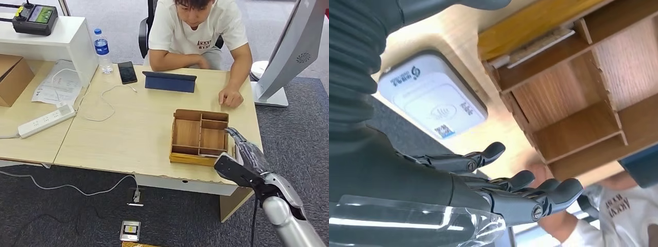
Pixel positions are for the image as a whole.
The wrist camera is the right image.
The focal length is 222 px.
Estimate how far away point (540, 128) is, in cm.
31.5
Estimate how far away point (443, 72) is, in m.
0.263
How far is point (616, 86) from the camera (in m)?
0.292
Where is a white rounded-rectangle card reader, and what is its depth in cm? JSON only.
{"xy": [432, 100], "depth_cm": 28.7}
